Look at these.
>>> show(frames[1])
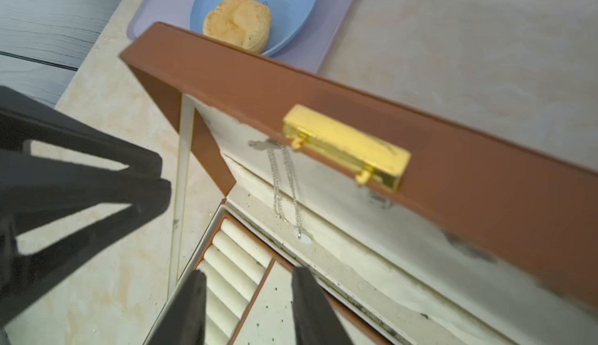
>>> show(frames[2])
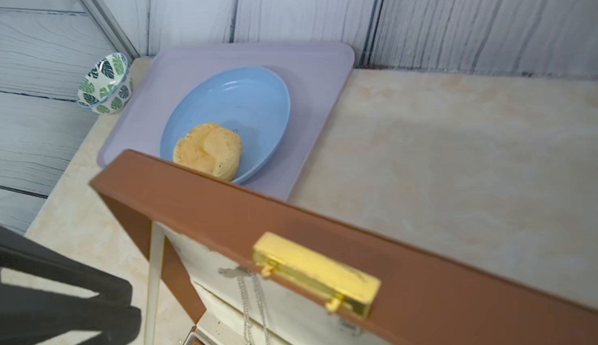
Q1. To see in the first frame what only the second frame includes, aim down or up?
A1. up

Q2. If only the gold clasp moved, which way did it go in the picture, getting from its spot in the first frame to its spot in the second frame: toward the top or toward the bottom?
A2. toward the bottom

